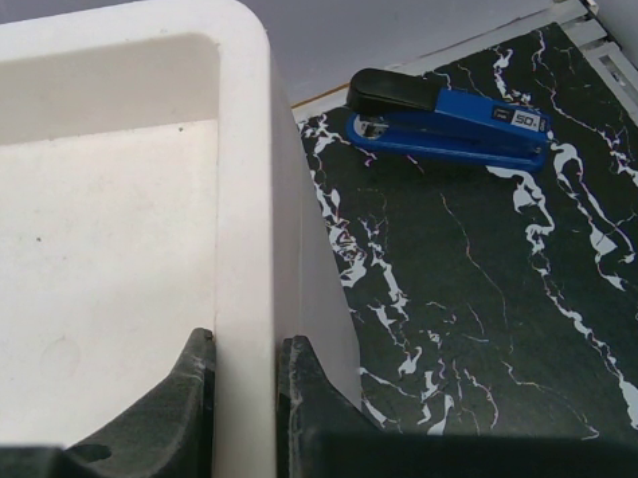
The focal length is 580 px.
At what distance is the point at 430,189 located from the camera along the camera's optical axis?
1.506ft

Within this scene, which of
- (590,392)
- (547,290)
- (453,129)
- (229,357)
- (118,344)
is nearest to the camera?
(229,357)

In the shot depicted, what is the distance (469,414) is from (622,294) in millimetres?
133

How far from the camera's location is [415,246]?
438 mm

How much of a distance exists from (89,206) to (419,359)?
271 millimetres

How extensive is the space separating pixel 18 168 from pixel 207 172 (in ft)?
0.23

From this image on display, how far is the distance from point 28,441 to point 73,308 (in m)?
0.04

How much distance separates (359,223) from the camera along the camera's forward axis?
453mm

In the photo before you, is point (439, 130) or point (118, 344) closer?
point (118, 344)

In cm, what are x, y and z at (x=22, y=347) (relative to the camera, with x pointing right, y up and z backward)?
(-9.1, -3.3, -17.0)

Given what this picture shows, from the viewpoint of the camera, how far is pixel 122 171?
0.19 m

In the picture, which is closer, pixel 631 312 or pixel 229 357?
pixel 229 357

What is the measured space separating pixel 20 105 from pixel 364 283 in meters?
0.28

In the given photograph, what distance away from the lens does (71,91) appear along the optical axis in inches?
7.13

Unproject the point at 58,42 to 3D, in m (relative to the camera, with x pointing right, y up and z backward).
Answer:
(-0.077, 0.058, -0.170)

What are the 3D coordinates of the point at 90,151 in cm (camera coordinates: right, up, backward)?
(-7.7, 3.0, -19.4)

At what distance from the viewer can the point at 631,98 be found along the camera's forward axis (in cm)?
47.9

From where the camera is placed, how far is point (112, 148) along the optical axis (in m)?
0.19

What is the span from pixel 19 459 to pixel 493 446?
0.03m

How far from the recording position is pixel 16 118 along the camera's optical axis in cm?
19.0

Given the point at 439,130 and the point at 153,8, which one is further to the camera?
the point at 439,130

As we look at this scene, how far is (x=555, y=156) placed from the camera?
1.502 feet

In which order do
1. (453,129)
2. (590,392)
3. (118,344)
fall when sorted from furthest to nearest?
1. (453,129)
2. (590,392)
3. (118,344)
